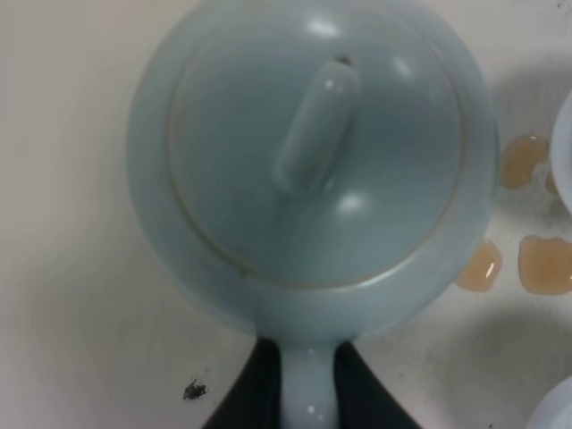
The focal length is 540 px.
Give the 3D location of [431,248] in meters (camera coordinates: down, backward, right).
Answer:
(0.011, -0.191, 0.049)

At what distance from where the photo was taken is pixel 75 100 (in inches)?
10.20

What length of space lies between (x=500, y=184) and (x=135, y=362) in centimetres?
16.7

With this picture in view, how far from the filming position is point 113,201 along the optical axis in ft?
0.815

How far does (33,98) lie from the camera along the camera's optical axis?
267mm

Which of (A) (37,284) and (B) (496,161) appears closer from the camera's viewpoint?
(B) (496,161)

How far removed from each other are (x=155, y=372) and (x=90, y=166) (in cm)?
9.8

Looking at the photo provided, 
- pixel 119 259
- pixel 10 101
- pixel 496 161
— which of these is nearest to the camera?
pixel 496 161

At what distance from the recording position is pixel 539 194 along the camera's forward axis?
193 mm

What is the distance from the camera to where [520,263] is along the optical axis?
0.194 m

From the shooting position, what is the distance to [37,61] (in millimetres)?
268

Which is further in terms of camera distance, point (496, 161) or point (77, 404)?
point (77, 404)

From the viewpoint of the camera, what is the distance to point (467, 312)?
19.8 cm

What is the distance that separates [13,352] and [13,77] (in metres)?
0.134

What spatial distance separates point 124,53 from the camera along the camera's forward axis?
0.828 feet

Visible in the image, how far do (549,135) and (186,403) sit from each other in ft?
0.580

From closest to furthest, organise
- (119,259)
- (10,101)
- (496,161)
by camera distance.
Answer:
(496,161), (119,259), (10,101)

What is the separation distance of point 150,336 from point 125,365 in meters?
0.018

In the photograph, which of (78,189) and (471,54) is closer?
(471,54)

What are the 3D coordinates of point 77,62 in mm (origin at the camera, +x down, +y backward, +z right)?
(-74, -260, -102)

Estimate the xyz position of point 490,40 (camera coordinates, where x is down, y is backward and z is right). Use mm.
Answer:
(-66, -203, 74)

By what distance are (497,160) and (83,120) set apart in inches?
7.23

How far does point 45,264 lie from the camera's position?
0.845 feet
